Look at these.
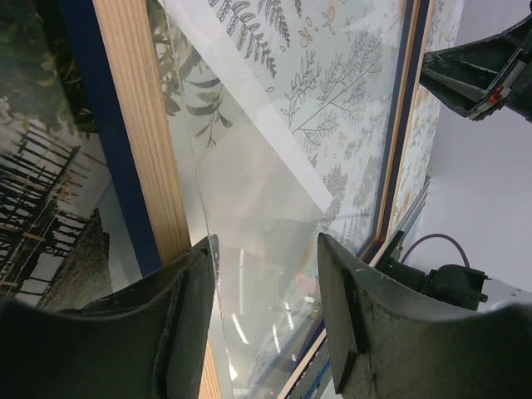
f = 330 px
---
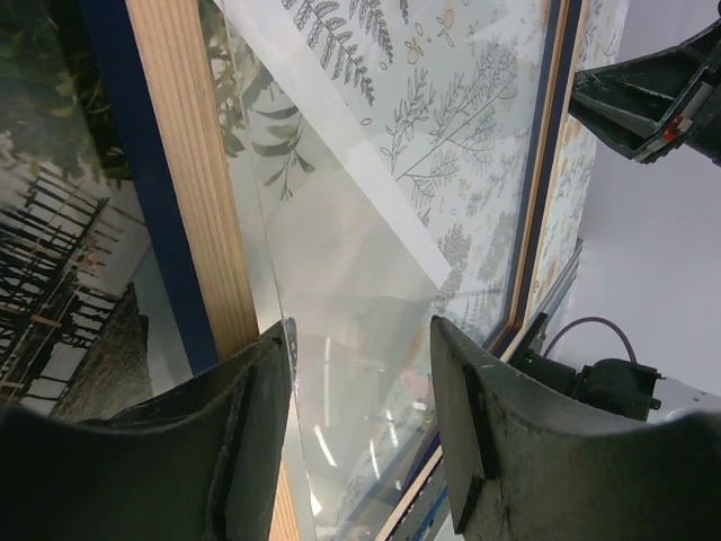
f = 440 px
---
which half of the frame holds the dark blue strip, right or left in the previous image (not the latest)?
left
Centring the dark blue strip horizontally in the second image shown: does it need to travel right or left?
right
